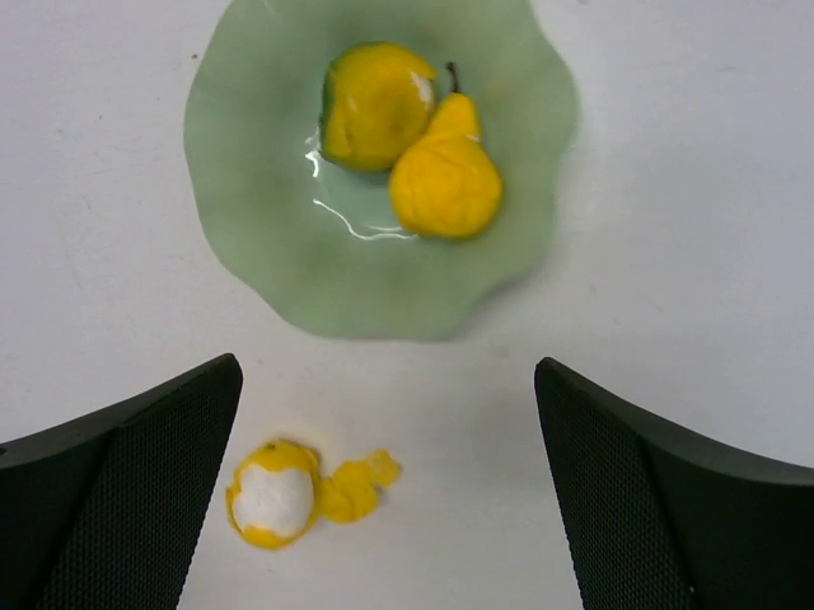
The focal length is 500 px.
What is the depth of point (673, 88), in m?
0.306
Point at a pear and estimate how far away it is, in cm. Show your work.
Location: (445, 183)
Opposite edges: (418, 140), (501, 183)
Size in pixels = sqrt((501 - 418)^2 + (183 - 140)^2) = 93 px
Actual size ≈ 5.5 cm
Depth = focal length * actual size / size in pixels = 500 * 5.5 / 93 = 29.6 cm
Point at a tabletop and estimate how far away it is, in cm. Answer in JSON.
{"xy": [712, 256], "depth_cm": 31.6}
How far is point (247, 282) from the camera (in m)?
0.309
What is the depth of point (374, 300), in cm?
31.3
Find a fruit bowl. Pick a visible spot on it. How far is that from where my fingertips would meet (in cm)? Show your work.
Where the fingertips would meet: at (386, 368), depth ≈ 14.9 cm
Fruit bowl: at (255, 242), depth ≈ 32.0 cm
Ahead = object depth - fingertip depth = 32.0 - 14.9 = 17.1 cm
Right of the fingertips ≈ -9.2 cm
Down from the fingertips ≈ -6.2 cm
Distance = sqrt(ahead^2 + right^2 + down^2) = sqrt(17.1^2 + (-9.2)^2 + (-6.2)^2) = 20.4 cm
